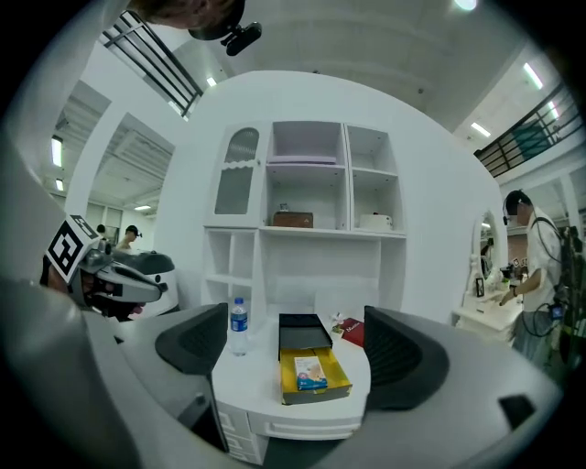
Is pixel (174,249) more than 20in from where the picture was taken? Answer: Yes
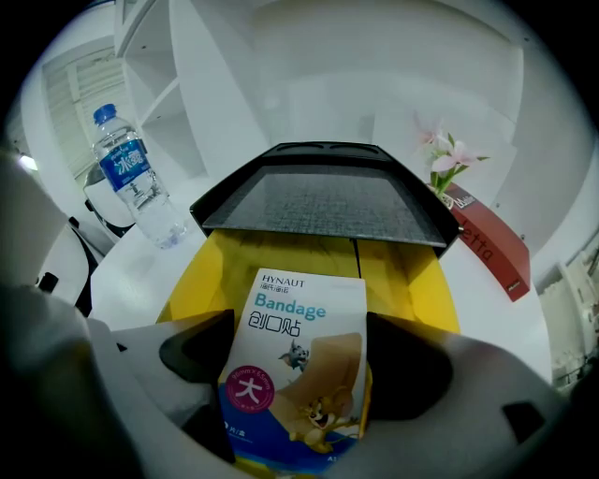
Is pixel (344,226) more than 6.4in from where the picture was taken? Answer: No
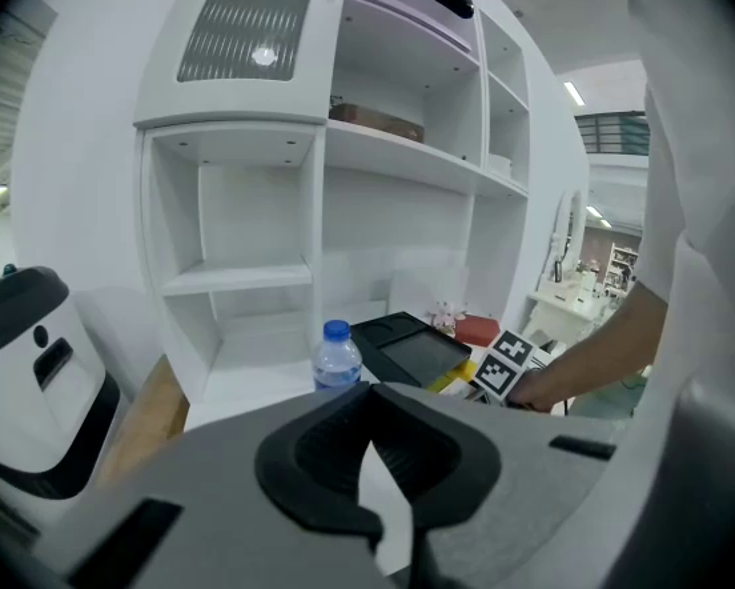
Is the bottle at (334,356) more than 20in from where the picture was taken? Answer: No
